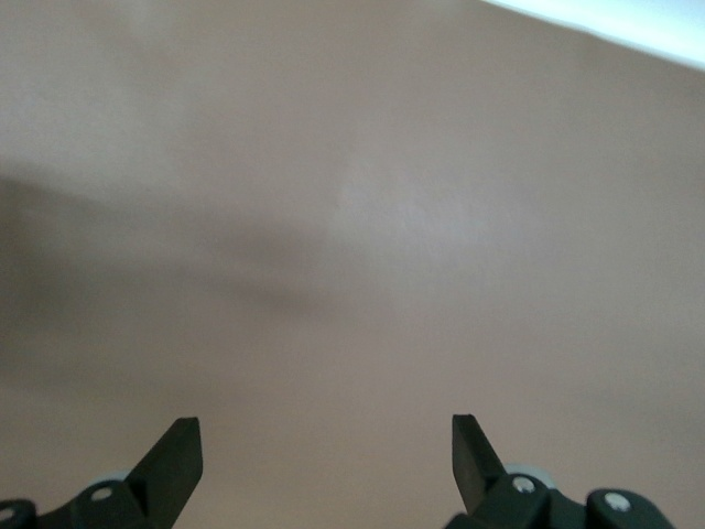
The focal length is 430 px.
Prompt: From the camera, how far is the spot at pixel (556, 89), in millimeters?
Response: Around 509 millimeters.

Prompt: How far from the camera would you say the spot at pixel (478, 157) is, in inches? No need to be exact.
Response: Around 20 inches.

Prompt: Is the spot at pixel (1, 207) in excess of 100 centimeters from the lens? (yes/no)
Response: No.

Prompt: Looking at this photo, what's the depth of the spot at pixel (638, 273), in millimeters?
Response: Around 535 millimeters.

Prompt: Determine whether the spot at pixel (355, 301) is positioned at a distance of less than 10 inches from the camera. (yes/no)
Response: No.

